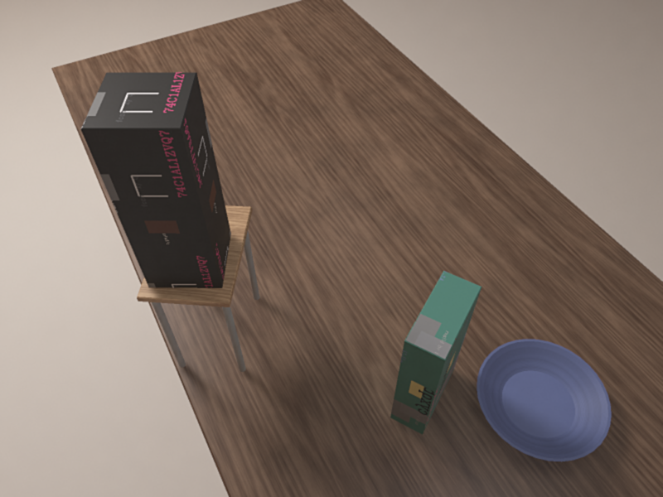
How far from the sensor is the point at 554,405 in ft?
2.151

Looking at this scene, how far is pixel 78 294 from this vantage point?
152.7 centimetres

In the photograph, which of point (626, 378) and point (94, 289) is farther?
point (94, 289)

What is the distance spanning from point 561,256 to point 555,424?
255 mm

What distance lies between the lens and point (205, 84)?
1.063 meters

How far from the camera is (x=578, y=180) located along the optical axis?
1.797 m

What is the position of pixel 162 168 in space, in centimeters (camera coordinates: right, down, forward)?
(-13.1, -6.2, 44.5)

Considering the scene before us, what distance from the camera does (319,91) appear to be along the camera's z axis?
41.27 inches

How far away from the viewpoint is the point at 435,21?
7.918 feet

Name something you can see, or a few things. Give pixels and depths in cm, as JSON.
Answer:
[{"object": "box", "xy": [433, 350], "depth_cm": 51.1}]

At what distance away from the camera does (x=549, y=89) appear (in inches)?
82.69

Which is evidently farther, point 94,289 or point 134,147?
point 94,289

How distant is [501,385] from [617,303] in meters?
0.211

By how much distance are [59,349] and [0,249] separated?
0.416m

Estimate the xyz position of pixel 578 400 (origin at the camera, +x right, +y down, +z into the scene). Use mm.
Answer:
(283, 175, 657)

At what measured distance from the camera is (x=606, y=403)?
63.7 cm

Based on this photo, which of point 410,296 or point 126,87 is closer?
point 126,87

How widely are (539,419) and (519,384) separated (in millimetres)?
45
